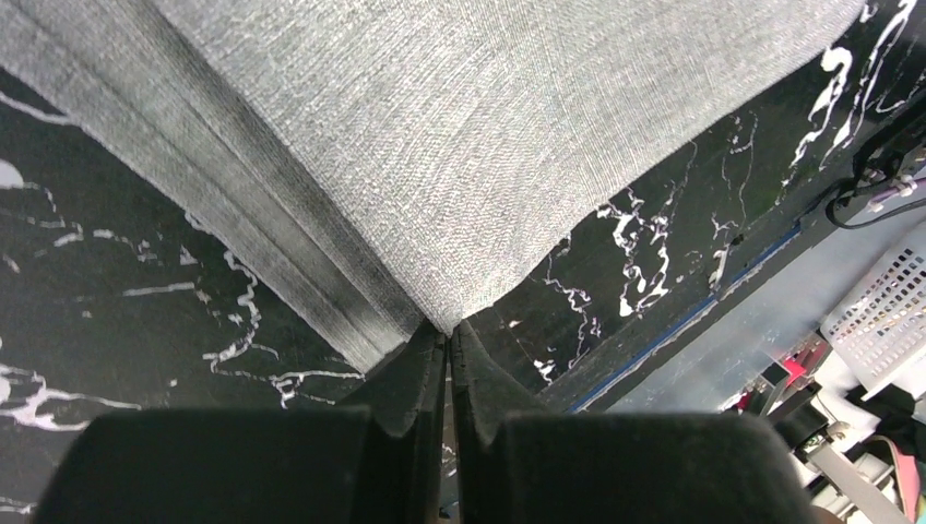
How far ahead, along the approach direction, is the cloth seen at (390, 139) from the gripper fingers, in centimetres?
3 cm.
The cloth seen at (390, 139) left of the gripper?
Yes.
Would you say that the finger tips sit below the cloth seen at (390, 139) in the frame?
Yes.
